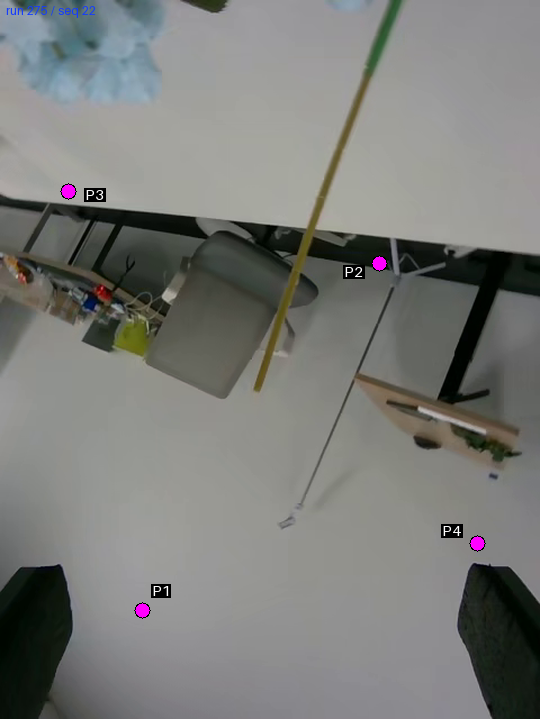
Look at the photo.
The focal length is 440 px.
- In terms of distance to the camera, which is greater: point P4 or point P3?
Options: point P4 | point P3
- point P4
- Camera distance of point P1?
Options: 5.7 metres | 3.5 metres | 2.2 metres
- 2.2 metres
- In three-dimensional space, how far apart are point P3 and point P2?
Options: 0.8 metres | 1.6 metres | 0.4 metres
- 1.6 metres
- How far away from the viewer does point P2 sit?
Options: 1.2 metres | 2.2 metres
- 2.2 metres
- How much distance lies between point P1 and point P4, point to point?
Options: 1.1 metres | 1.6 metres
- 1.6 metres
